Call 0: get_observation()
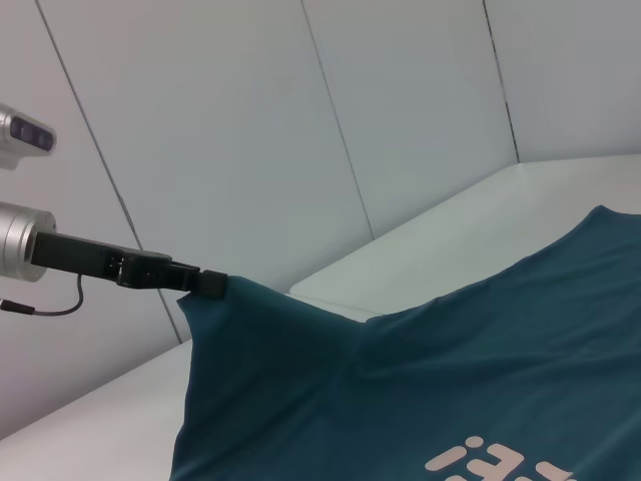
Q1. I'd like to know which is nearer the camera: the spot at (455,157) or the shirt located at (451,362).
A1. the shirt located at (451,362)

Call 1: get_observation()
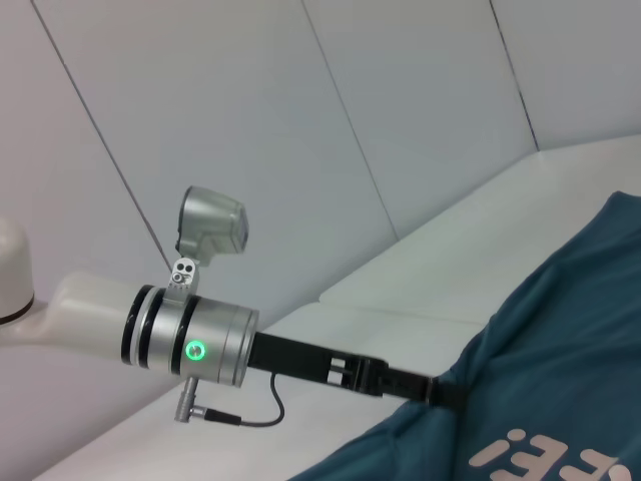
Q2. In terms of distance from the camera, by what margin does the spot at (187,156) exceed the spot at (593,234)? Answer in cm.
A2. 15.7 centimetres

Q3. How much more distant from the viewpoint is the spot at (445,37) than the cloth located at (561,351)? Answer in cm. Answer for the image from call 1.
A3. 57.5 centimetres

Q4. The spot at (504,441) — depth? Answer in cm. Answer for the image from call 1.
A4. 46.1 centimetres

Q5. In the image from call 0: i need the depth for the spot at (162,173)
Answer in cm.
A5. 88.5 centimetres

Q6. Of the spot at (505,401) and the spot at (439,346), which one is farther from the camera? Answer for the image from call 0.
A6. the spot at (439,346)

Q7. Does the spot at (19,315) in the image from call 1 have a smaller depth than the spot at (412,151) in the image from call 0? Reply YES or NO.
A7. YES

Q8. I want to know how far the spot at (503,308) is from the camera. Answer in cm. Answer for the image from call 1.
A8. 65.7 centimetres

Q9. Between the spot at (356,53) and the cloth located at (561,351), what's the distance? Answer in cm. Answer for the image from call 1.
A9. 66.0 centimetres

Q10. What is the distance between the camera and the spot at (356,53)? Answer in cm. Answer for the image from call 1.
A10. 103.0 centimetres

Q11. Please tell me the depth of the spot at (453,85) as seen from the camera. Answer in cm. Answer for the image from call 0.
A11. 114.8 centimetres

